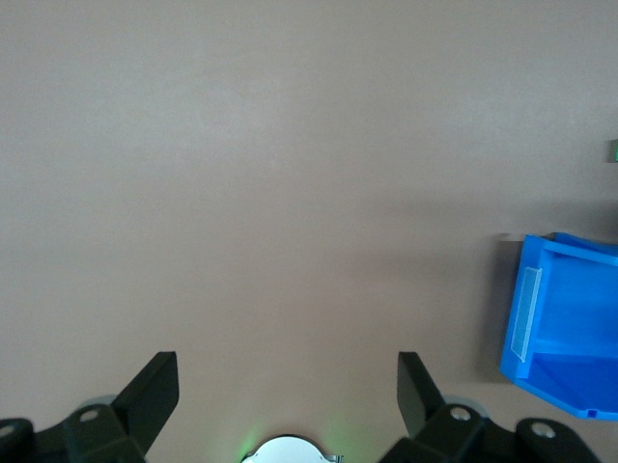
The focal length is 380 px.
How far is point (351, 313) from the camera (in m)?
0.665
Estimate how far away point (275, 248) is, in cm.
64.6
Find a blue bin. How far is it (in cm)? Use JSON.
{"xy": [561, 344], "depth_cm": 65.3}
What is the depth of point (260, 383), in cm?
70.3
